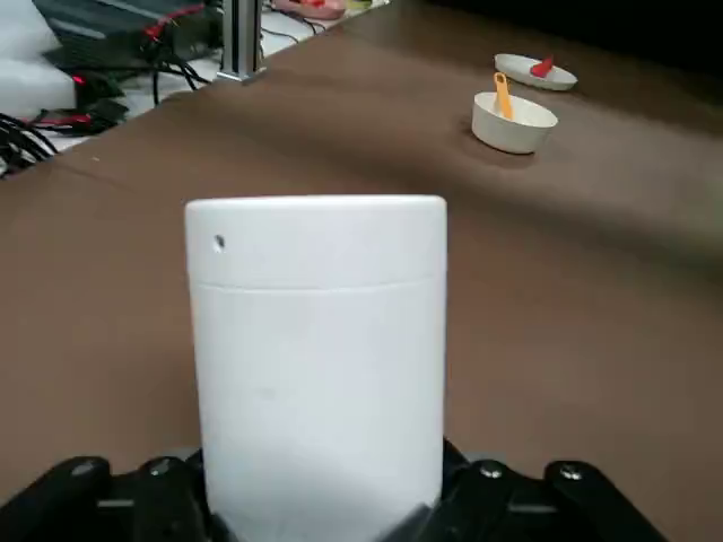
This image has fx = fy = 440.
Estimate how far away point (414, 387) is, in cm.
9.1
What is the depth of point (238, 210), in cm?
7.8
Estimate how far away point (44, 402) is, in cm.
22.7
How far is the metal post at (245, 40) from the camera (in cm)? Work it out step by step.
Actual span ~ 4.7 cm
Edges: (223, 40), (258, 41)
Span in pixels = sqrt((258 - 223)**2 + (41 - 40)**2) = 35 px
Depth = focal length * actual span / span in pixels = 440 * 4.7 / 35 = 59.1 cm
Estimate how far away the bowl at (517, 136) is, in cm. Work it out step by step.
Actual span ~ 10.3 cm
Edges: (473, 111), (546, 135)
Span in pixels = sqrt((546 - 473)**2 + (135 - 111)**2) = 77 px
Depth = focal length * actual span / span in pixels = 440 * 10.3 / 77 = 58.9 cm
